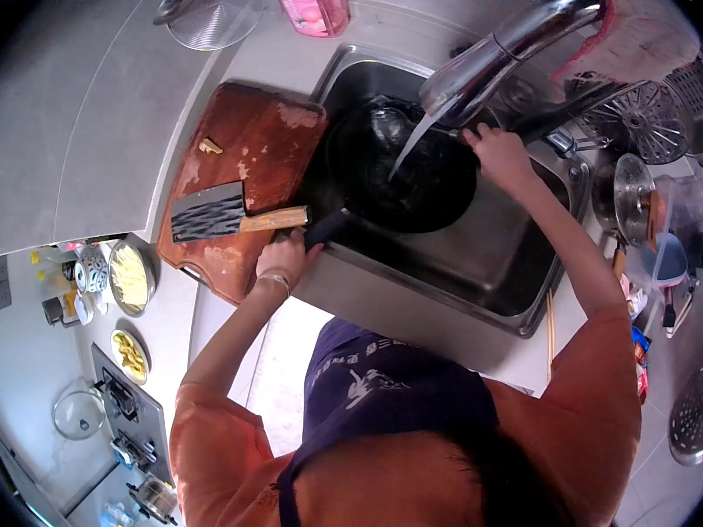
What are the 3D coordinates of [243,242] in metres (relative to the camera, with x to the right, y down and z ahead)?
(-0.195, -0.039, 0.462)

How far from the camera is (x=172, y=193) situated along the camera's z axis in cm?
46.8

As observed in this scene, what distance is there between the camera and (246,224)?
439mm

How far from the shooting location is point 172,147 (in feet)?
1.39

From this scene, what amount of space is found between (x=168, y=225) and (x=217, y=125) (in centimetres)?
23.4

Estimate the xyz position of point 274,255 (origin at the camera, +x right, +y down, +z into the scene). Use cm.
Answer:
(-11.8, -1.2, 40.4)

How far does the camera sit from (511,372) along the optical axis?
458mm

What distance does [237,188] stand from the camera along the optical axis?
44.1 cm

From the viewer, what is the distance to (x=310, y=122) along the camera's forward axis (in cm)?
41.4

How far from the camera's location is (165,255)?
49.2 centimetres

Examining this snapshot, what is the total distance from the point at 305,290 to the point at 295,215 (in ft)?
0.47

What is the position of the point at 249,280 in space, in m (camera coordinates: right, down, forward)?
(-0.188, 0.030, 0.474)

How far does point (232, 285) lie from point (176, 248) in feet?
0.52

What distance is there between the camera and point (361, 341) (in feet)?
1.66

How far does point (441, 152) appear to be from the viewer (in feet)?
1.98

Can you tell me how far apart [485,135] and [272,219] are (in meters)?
0.35
